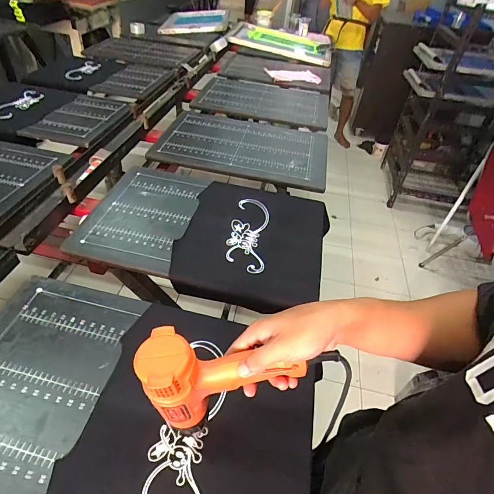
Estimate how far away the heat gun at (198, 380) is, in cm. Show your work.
Endpoints: (148, 336), (303, 377)
True span ~ 19.4 cm
Apparent span = sqrt((303 - 148)**2 + (377 - 336)**2) = 160 px
Focal length ~ 340 px
Depth = focal length * true span / apparent span = 340 * 19.4 / 160 = 41.2 cm
